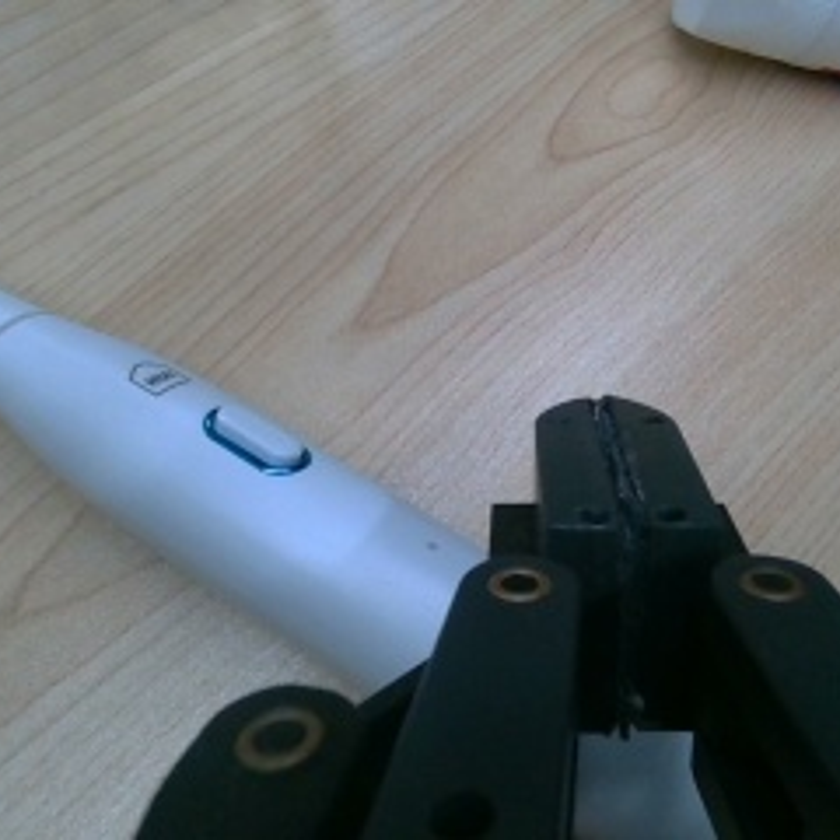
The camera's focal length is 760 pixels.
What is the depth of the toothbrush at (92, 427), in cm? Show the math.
Physical span ≈ 2.3 cm
Edge pixels: (64, 473), (142, 348)
Span in pixels = √((142 - 64)² + (473 - 348)²) = 147 px
Distance = focal length · physical span / span in pixels = 760 · 2.3 / 147 = 11.9 cm
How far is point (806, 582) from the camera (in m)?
0.072
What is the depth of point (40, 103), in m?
0.155
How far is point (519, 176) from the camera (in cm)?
15.8
